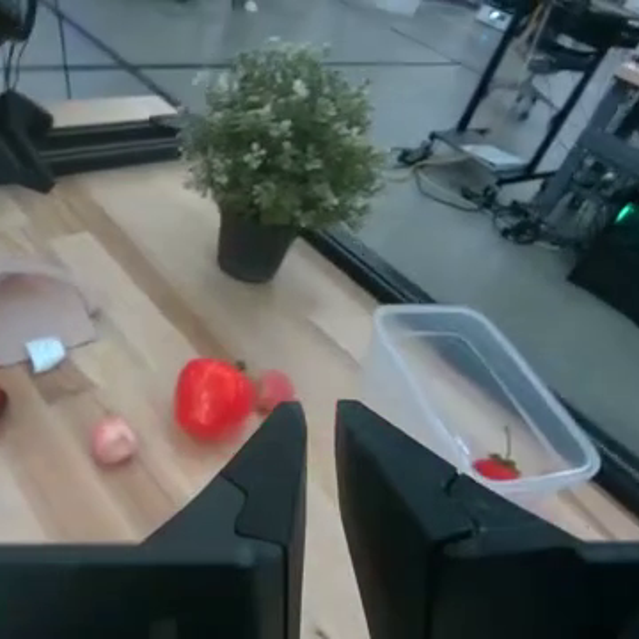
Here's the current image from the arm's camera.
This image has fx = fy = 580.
1. Between the red pepper located at (213, 384) and the image centre, which has the larger pixel x-coordinate, the centre or the object?
the centre
2. Turning the image 90 degrees counterclockwise, in which half would the red pepper located at (213, 384) land, top or bottom?
bottom
